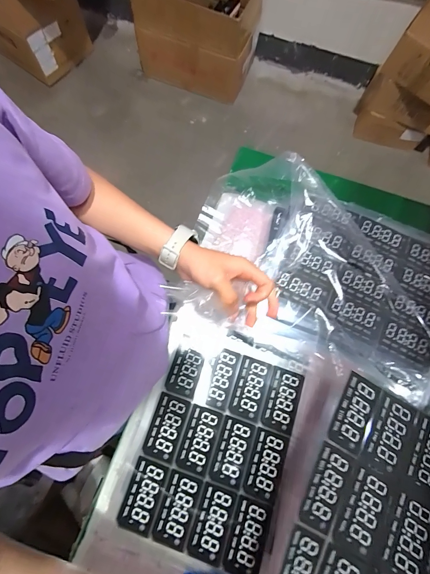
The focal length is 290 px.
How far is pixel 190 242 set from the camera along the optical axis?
1.227 ft

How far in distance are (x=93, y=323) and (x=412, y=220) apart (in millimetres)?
597

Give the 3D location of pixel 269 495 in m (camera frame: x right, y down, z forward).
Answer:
(0.077, 0.300, 0.437)

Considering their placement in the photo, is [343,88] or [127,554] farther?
[343,88]

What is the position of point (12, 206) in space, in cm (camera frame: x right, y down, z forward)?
(-14.2, -5.7, 19.6)

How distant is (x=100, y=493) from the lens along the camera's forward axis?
0.440 metres

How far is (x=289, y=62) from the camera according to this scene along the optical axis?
154.3 centimetres

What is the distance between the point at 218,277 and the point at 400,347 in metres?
0.345

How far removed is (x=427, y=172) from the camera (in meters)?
1.480

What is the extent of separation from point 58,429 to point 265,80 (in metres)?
1.811

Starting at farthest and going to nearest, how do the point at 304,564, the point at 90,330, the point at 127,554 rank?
the point at 127,554
the point at 304,564
the point at 90,330

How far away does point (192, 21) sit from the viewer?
46.95 inches

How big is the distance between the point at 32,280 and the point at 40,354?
0.193ft

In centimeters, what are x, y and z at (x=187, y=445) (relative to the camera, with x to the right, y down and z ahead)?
(-4.3, 23.8, 44.8)

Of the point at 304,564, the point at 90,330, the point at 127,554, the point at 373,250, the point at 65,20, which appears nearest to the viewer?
the point at 90,330

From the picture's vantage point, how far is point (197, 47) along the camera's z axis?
1277 mm

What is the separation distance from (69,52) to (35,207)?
6.099 ft

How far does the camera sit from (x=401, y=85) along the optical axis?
1.206 m

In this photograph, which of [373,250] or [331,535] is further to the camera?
[373,250]

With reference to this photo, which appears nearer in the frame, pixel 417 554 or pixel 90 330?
pixel 90 330

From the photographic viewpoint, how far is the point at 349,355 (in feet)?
1.559

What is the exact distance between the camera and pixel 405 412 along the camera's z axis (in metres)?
0.401

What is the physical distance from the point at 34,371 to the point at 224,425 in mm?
321
